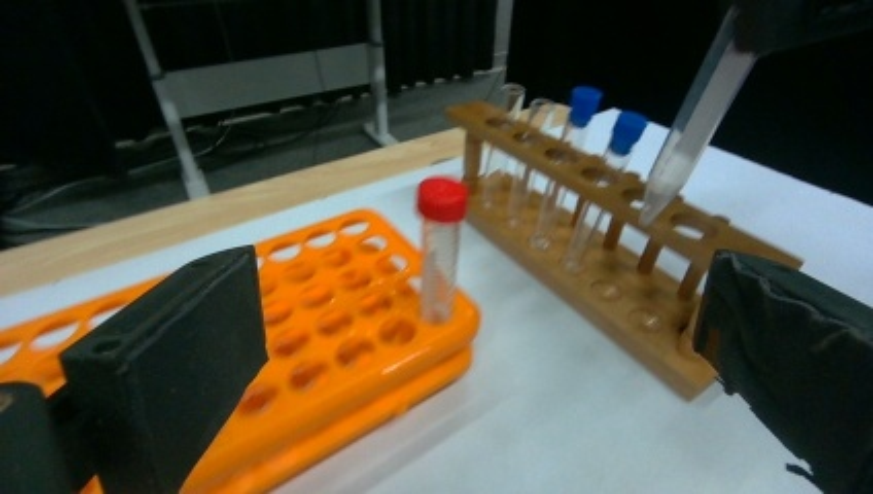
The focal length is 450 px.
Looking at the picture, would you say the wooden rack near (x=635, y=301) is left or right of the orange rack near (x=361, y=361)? right
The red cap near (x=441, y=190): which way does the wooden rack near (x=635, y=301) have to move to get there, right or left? left
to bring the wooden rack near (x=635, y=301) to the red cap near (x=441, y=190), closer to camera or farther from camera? closer
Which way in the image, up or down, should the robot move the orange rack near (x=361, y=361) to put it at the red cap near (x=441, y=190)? up
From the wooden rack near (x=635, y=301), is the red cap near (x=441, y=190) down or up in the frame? up
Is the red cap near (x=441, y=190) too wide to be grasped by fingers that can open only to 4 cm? No.
